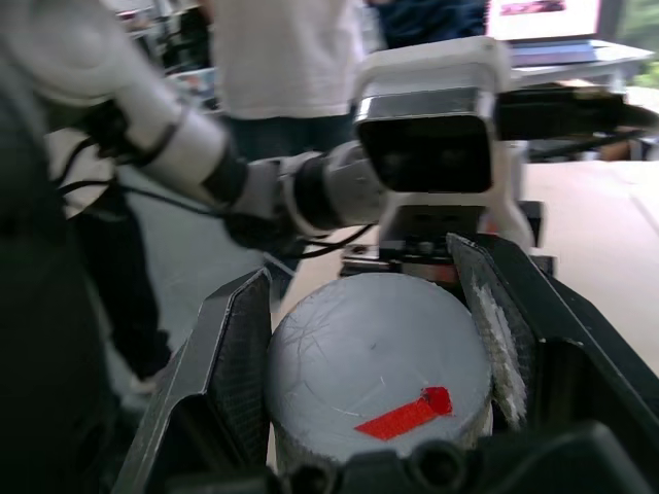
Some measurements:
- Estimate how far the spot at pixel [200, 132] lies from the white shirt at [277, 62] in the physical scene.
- 76.4 centimeters
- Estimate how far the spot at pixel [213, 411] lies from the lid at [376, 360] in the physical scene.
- 3.4 centimeters
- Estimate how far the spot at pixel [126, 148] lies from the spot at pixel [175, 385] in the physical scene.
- 25.0 centimeters
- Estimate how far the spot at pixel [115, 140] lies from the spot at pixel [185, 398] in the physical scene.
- 25.2 centimeters
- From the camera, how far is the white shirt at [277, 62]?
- 96.7 centimeters
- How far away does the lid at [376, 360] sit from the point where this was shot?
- 8.2 centimeters
